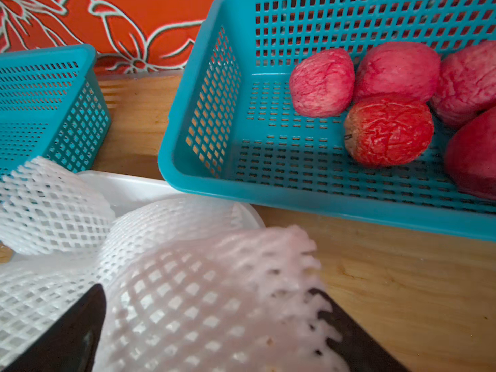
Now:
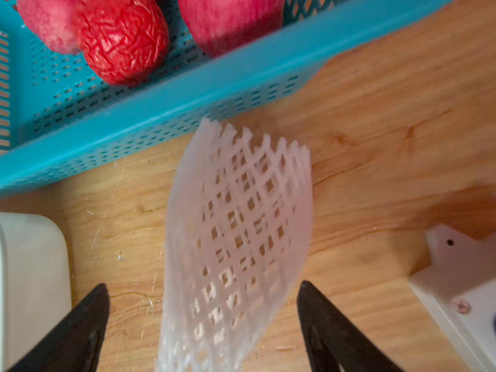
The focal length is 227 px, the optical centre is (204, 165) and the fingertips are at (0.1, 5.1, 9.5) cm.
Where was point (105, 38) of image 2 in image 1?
[396, 134]
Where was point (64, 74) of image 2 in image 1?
[282, 124]
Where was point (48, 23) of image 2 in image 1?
[322, 95]
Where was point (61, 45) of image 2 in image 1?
[315, 111]
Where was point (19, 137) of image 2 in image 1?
[231, 152]
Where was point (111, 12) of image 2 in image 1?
[412, 121]
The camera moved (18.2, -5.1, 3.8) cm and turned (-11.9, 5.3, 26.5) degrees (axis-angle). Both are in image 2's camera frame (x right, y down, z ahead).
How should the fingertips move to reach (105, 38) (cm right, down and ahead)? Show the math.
Match in image 1: (396, 134)
Lens distortion: small
With the camera's turn undone = (396, 134) rotated by (11.9, -5.3, -26.5) degrees = (334, 8)
Disparity in x = 334 - 105 = 229 px
Pixels from centre = 334 - 204 = 130 px
Depth = (focal length · move right - pixels from centre · move ahead) / disparity = (227 · 18.2 - 130 · 3.8) / 229 = (4131.4 - 494) / 229 = 3637.4 / 229 = 15.9 cm
Right of the camera ≈ -7.0 cm
Down from the camera ≈ -8.3 cm
From the fingertips = (right, down, depth) - fingertips = (-7.0, -8.3, 15.9) - (0.1, 5.1, 9.5) = (-7.1, -13.4, 6.4) cm
Would the fingertips close on that exact spot? no
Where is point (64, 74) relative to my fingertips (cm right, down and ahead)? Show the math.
Match in image 1: (282, 124)
Lens distortion: small
With the camera's turn undone = (282, 124) rotated by (11.9, -5.3, -26.5) degrees = (226, 48)
Disparity in x = 226 - 64 = 162 px
Pixels from centre = 226 - 204 = 22 px
Depth = (focal length · move right - pixels from centre · move ahead) / disparity = (227 · 18.2 - 22 · 3.8) / 162 = (4131.4 - 83.6) / 162 = 4047.8 / 162 = 25.0 cm
Right of the camera ≈ -15.5 cm
Down from the camera ≈ -9.4 cm
From the fingertips = (right, down, depth) - fingertips = (-15.5, -9.4, 25.0) - (0.1, 5.1, 9.5) = (-15.6, -14.5, 15.5) cm
Would the fingertips close on that exact spot? no
